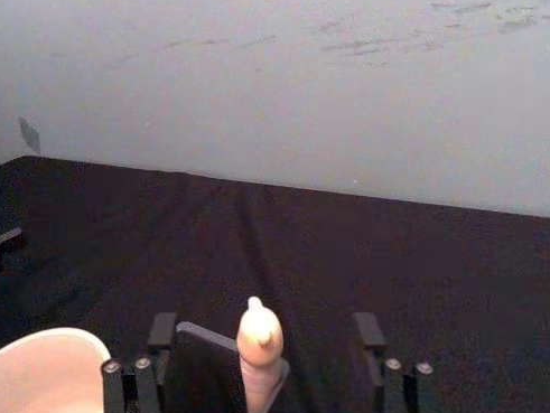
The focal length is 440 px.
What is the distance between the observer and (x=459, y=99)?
14.41 inches

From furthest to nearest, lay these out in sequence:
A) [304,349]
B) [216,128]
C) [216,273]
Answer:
[216,128] > [216,273] > [304,349]

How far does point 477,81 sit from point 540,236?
0.441 ft

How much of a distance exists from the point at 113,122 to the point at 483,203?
480 mm

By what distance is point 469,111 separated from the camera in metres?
0.369

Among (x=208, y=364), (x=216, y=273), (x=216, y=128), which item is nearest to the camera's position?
(x=208, y=364)

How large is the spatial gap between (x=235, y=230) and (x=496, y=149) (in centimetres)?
25.4

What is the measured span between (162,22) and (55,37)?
0.665 feet

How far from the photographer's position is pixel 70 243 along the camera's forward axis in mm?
524

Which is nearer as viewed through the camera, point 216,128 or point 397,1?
point 397,1

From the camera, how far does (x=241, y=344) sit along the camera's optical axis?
164 mm

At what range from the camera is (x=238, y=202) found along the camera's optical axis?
1.663 ft

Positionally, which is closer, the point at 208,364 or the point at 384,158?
the point at 208,364

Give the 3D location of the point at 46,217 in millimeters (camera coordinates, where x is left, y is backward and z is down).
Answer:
(317, -590, 16)

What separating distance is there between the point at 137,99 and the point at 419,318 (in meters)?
0.425

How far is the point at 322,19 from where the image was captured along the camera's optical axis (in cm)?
37.8

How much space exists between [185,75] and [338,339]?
33.1 cm

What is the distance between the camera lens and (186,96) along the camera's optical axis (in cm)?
51.5

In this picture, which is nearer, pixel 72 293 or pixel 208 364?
pixel 208 364

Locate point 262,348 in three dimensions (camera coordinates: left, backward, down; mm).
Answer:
(5, -157, 50)

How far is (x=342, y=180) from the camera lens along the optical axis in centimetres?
47.9

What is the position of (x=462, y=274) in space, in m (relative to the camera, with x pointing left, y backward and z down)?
(-0.145, -0.357, 0.053)

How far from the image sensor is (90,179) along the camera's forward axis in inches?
25.57
